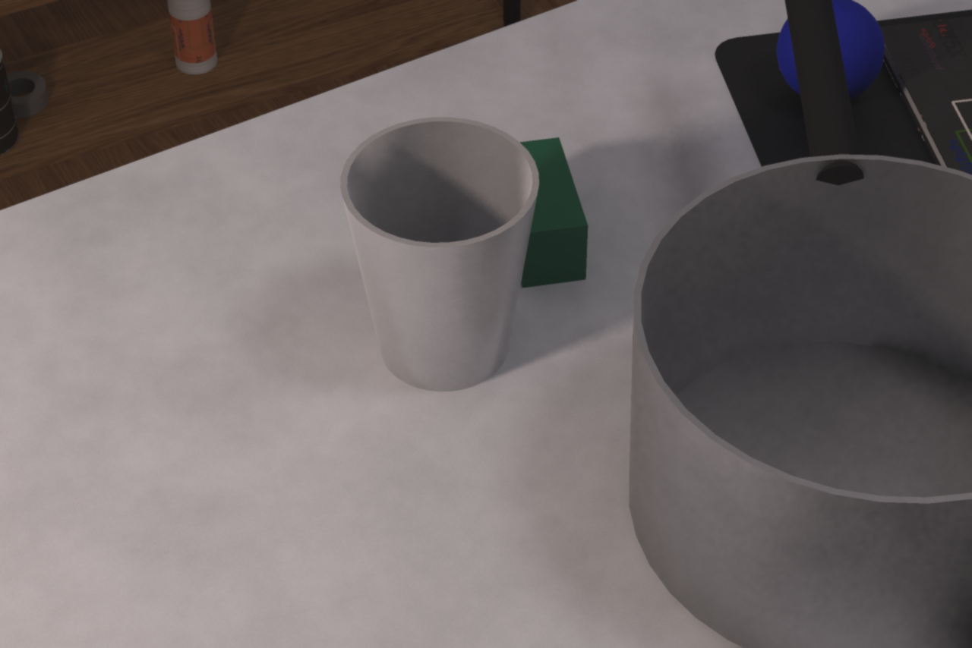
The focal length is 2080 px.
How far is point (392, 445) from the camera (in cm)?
94.7
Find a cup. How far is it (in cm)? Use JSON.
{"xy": [441, 286], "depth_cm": 90.9}
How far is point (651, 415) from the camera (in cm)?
83.3
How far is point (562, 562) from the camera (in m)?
0.898
